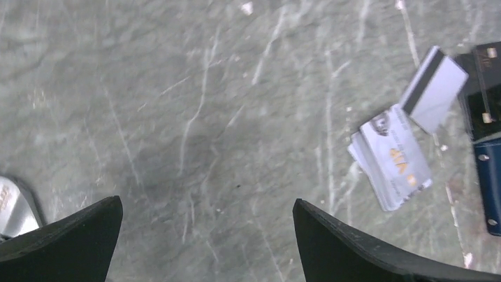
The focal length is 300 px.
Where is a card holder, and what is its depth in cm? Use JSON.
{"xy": [494, 150], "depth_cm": 32.6}
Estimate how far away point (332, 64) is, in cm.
29.3
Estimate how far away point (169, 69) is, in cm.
25.0
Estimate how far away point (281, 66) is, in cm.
27.8
